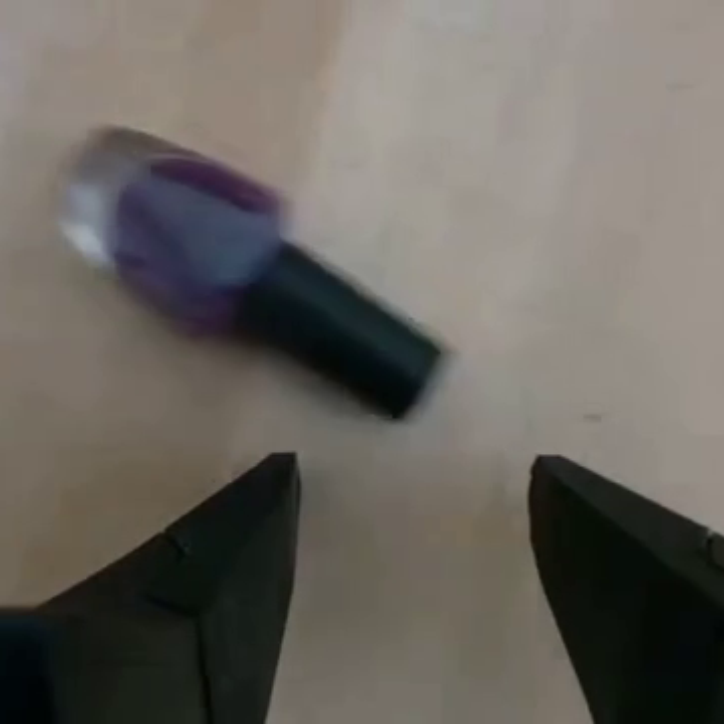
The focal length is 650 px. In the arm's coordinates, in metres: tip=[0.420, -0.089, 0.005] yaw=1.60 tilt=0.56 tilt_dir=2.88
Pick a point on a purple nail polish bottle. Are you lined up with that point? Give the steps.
Purple nail polish bottle: pixel (184, 242)
Going straight down, the gripper lands at: (407, 475)
Gap right in the image ≈ -0.037 m
Gap up in the image ≈ 0.032 m
Image right, in the arm's axes = (cos(yaw), sin(yaw)) = (cos(1.60), sin(1.60)) = (-0.029, 1.000)
Image up, in the arm's axes = (-sin(yaw), cos(yaw)) = (-1.000, -0.029)
Move = gap right × image right + gap up × image up = -0.037 × (-0.029, 1.000) + 0.032 × (-1.000, -0.029) = (-0.031, -0.038) m
Target = tip + move = (0.420, -0.089) + (-0.031, -0.038) = (0.389, -0.127) m
Length of the move = √((-0.031)² + (-0.038)²) = 0.049 m
Lined up (within 0.02 m)? 0.049 ≥ 0.02, so no
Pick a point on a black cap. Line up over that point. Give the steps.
Black cap: pixel (344, 340)
Going straight down, the gripper lands at: (407, 475)
Gap right in the image ≈ -0.013 m
Gap up in the image ≈ 0.019 m
Image right, in the arm's axes = (cos(yaw), sin(yaw)) = (cos(1.60), sin(1.60)) = (-0.029, 1.000)
Image up, in the arm's axes = (-sin(yaw), cos(yaw)) = (-1.000, -0.029)
Move = gap right × image right + gap up × image up = -0.013 × (-0.029, 1.000) + 0.019 × (-1.000, -0.029) = (-0.019, -0.014) m
Target = tip + move = (0.420, -0.089) + (-0.019, -0.014) = (0.401, -0.103) m
Length of the move = √((-0.019)² + (-0.014)²) = 0.024 m
Lined up already (within 0.02 m)? 0.024 ≥ 0.02, so no
